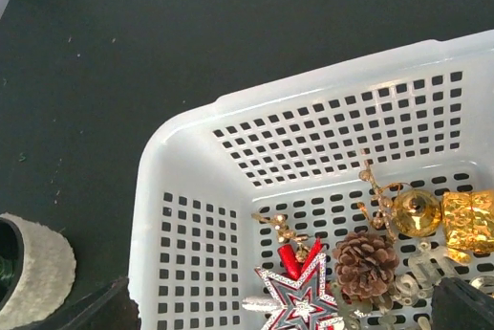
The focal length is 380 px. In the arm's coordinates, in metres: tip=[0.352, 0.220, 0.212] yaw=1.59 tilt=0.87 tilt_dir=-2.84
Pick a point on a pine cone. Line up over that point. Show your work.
Pine cone: at (364, 263)
Where the gripper would land: (369, 308)
Gap right in the image: about 0.003 m
Gap up in the image: about 0.028 m
Image right, in the arm's axes = (cos(yaw), sin(yaw)) = (cos(1.59), sin(1.59)) = (-0.019, 1.000)
Image up, in the arm's axes = (-sin(yaw), cos(yaw)) = (-1.000, -0.019)
Move = gap right * image right + gap up * image up = 0.003 * (-0.019, 1.000) + 0.028 * (-1.000, -0.019) = (-0.028, 0.002) m
Target = tip + move = (0.352, 0.220) + (-0.028, 0.002) = (0.324, 0.222) m
Length of the move = sqrt((-0.028)^2 + 0.002^2) = 0.028 m
Lined up to begin with (within 0.02 m)? 0.028 >= 0.02, so no
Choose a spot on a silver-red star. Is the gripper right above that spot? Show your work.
Silver-red star: at (302, 306)
Where the gripper would land: (369, 308)
Gap right in the image: about -0.049 m
Gap up in the image: about 0.002 m
Image right, in the arm's axes = (cos(yaw), sin(yaw)) = (cos(1.59), sin(1.59)) = (-0.019, 1.000)
Image up, in the arm's axes = (-sin(yaw), cos(yaw)) = (-1.000, -0.019)
Move = gap right * image right + gap up * image up = -0.049 * (-0.019, 1.000) + 0.002 * (-1.000, -0.019) = (-0.001, -0.049) m
Target = tip + move = (0.352, 0.220) + (-0.001, -0.049) = (0.351, 0.171) m
Length of the move = sqrt((-0.001)^2 + (-0.049)^2) = 0.049 m
Lined up (within 0.02 m)? 0.049 >= 0.02, so no
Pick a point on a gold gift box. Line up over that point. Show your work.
Gold gift box: at (472, 220)
Where the gripper would land: (369, 308)
Gap right in the image: about 0.071 m
Gap up in the image: about 0.052 m
Image right, in the arm's axes = (cos(yaw), sin(yaw)) = (cos(1.59), sin(1.59)) = (-0.019, 1.000)
Image up, in the arm's axes = (-sin(yaw), cos(yaw)) = (-1.000, -0.019)
Move = gap right * image right + gap up * image up = 0.071 * (-0.019, 1.000) + 0.052 * (-1.000, -0.019) = (-0.053, 0.070) m
Target = tip + move = (0.352, 0.220) + (-0.053, 0.070) = (0.299, 0.290) m
Length of the move = sqrt((-0.053)^2 + 0.070^2) = 0.088 m
Lined up to begin with (within 0.02 m)? 0.088 >= 0.02, so no
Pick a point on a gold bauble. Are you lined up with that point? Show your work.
Gold bauble: at (418, 211)
Where the gripper would land: (369, 308)
Gap right in the image: about 0.039 m
Gap up in the image: about 0.061 m
Image right, in the arm's axes = (cos(yaw), sin(yaw)) = (cos(1.59), sin(1.59)) = (-0.019, 1.000)
Image up, in the arm's axes = (-sin(yaw), cos(yaw)) = (-1.000, -0.019)
Move = gap right * image right + gap up * image up = 0.039 * (-0.019, 1.000) + 0.061 * (-1.000, -0.019) = (-0.062, 0.038) m
Target = tip + move = (0.352, 0.220) + (-0.062, 0.038) = (0.290, 0.258) m
Length of the move = sqrt((-0.062)^2 + 0.038^2) = 0.073 m
Lined up (within 0.02 m)? 0.073 >= 0.02, so no
